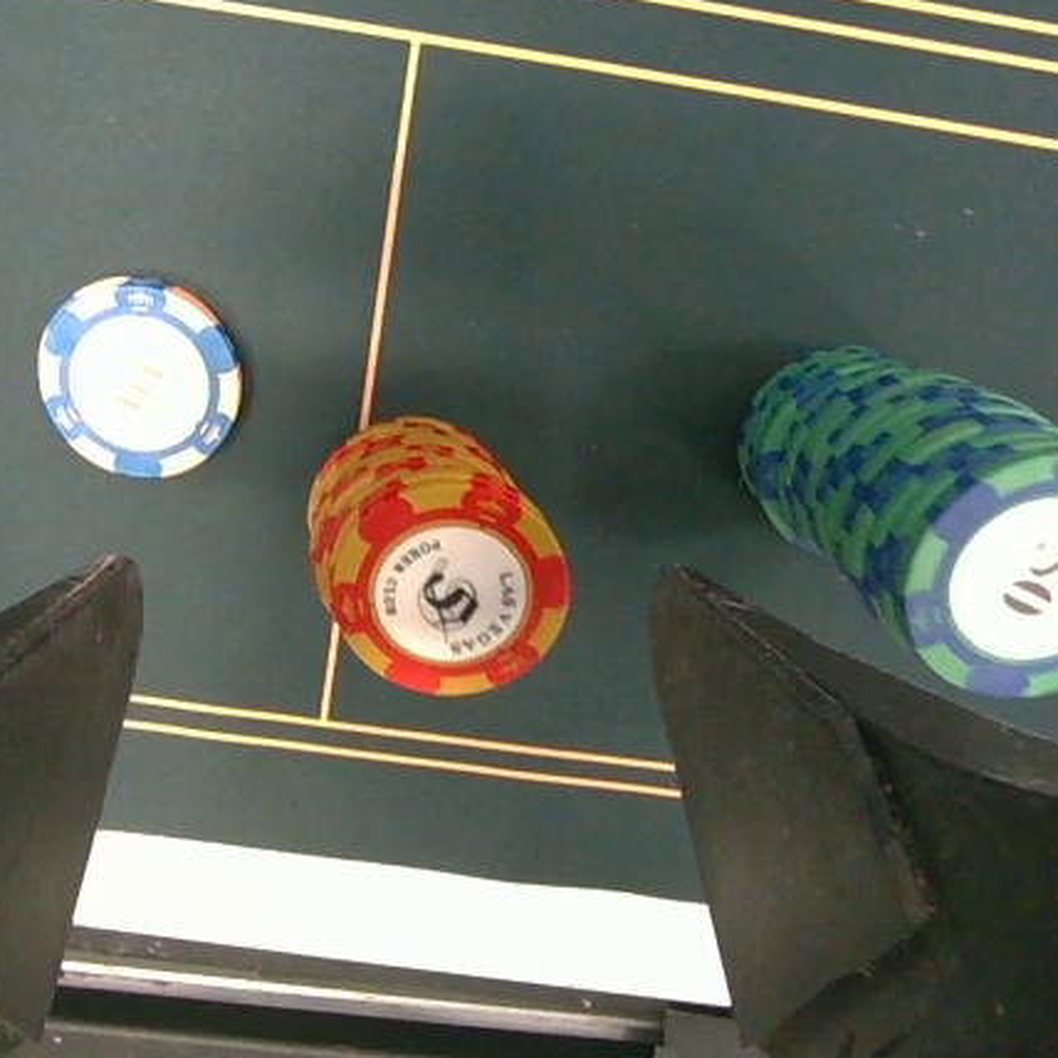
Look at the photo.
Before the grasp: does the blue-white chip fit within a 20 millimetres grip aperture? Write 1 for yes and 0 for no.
0
